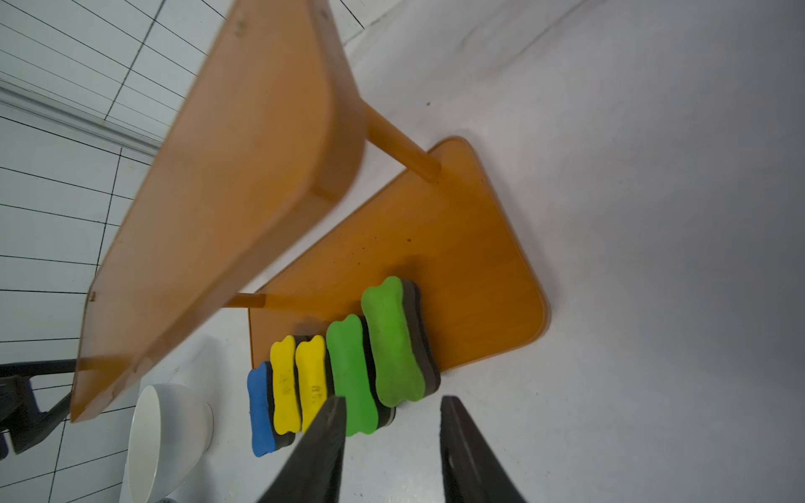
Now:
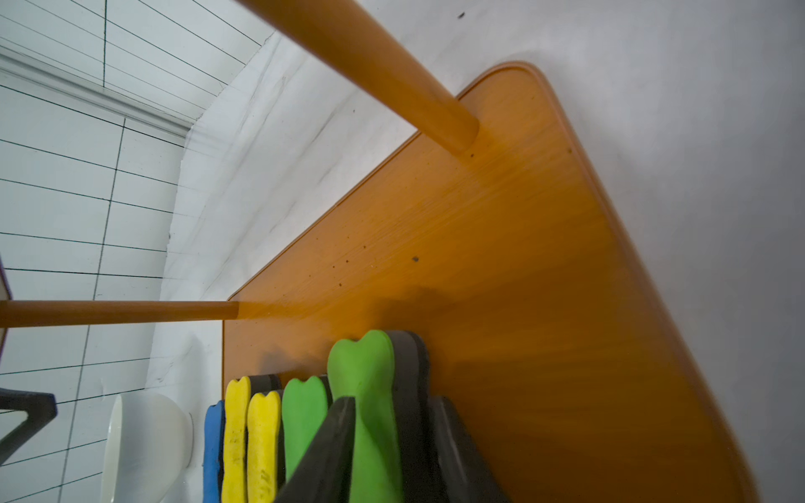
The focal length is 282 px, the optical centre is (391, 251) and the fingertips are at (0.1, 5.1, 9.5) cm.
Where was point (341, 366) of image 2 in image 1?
[371, 301]
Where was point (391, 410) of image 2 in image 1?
[403, 313]
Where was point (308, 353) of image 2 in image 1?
[336, 312]
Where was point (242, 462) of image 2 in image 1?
[294, 389]
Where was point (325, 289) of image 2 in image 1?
[346, 269]
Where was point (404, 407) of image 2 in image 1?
[410, 310]
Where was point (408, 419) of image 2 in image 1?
[412, 318]
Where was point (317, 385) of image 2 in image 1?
[354, 317]
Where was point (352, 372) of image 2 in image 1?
[378, 302]
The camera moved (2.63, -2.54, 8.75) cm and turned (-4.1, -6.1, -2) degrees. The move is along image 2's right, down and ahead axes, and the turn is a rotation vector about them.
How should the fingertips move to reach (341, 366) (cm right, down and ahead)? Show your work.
Match in image 1: (371, 301)
Lens distortion: small
With the camera's turn undone = (371, 301) rotated by (4.1, 6.1, 2) degrees = (400, 280)
Parallax in y = 280 - 366 = -86 px
Pixels from centre = 280 - 251 = 29 px
Depth = (focal length · move down - pixels from centre · move ahead) / parallax = (282 · (-2.54) - 29 · 8.75) / (-86) = (-716.28 - 253.75) / (-86) = -970.03 / (-86) = 11.3 cm
Right of the camera ≈ -2.0 cm
Down from the camera ≈ 4.3 cm
Offset = (right, down, depth) - fingertips = (-2.0, 4.3, 11.3) - (0.1, 5.1, 9.5) = (-2.1, -0.8, 1.8) cm
Is that point where the fingertips would close? no
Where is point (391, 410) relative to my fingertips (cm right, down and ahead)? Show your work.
Match in image 1: (403, 313)
Lens distortion: small
With the camera's turn undone = (403, 313) rotated by (4.1, 6.1, 2) degrees = (431, 294)
Parallax in y = 294 - 410 = -116 px
Pixels from centre = 294 - 251 = 43 px
Depth = (focal length · move down - pixels from centre · move ahead) / parallax = (282 · (-2.54) - 43 · 8.75) / (-116) = (-716.28 - 376.25) / (-116) = -1092.53 / (-116) = 9.4 cm
Right of the camera ≈ 0.0 cm
Down from the camera ≈ 4.9 cm
Offset = (right, down, depth) - fingertips = (0.0, 4.9, 9.4) - (0.1, 5.1, 9.5) = (-0.1, -0.2, -0.1) cm
Is that point where the fingertips would close? yes
